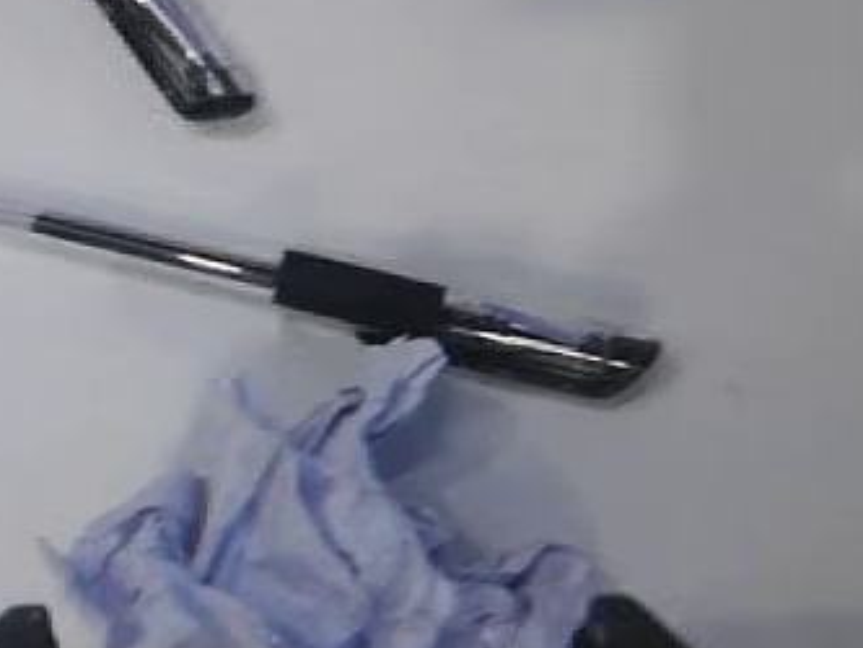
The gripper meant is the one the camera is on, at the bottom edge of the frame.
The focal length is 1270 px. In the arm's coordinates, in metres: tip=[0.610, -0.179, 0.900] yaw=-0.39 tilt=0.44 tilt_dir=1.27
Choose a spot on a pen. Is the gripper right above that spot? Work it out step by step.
Pen: at (167, 32)
Spot straight below the gripper: (316, 556)
Error right in the image ≈ -0.028 m
Error up in the image ≈ 0.088 m
Image right, in the arm's axes = (cos(yaw), sin(yaw)) = (cos(-0.39), sin(-0.39)) = (0.925, -0.380)
Image up, in the arm's axes = (-sin(yaw), cos(yaw)) = (0.380, 0.925)
Move = error right × image right + error up × image up = -0.028 × (0.925, -0.380) + 0.088 × (0.380, 0.925) = (0.008, 0.092) m
Goal = tip + move = (0.610, -0.179) + (0.008, 0.092) = (0.618, -0.087) m
Length of the move = √(0.008² + 0.092²) = 0.092 m
Lined up (within 0.02 m)? 0.092 ≥ 0.02, so no
